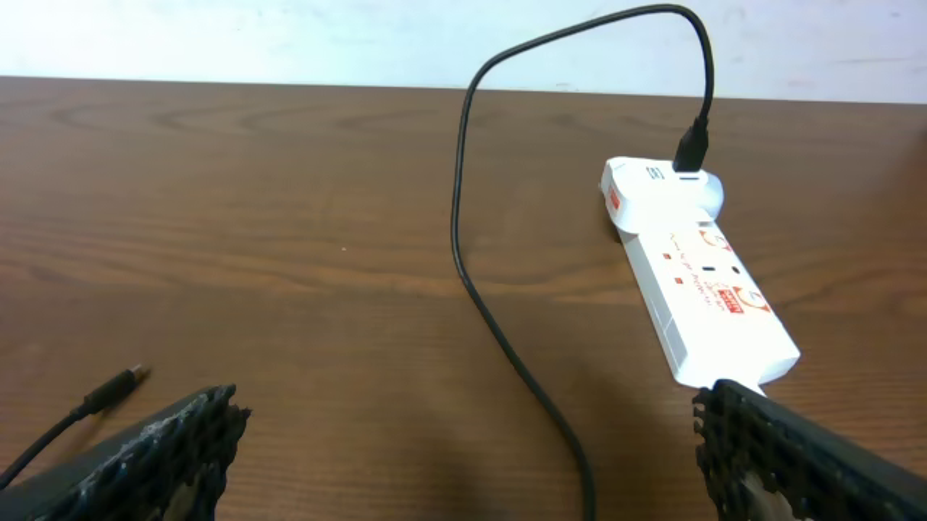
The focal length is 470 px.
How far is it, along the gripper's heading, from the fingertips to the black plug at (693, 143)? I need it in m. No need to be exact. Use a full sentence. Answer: To be level with the black plug at (693, 143), the gripper must still advance 0.23 metres.
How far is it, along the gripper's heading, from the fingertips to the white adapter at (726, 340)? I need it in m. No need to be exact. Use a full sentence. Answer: To be level with the white adapter at (726, 340), the gripper must still advance 0.13 metres.
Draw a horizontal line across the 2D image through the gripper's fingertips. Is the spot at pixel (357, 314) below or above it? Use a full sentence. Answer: In the 2D image, the spot at pixel (357, 314) is above the gripper's fingertips.
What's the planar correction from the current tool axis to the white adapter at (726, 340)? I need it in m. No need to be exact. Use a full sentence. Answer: Aligning the claw with the white adapter at (726, 340) in the gripper's own frame takes 0.13 metres right and 0.06 metres down.
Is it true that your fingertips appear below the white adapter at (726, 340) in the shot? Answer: Yes.
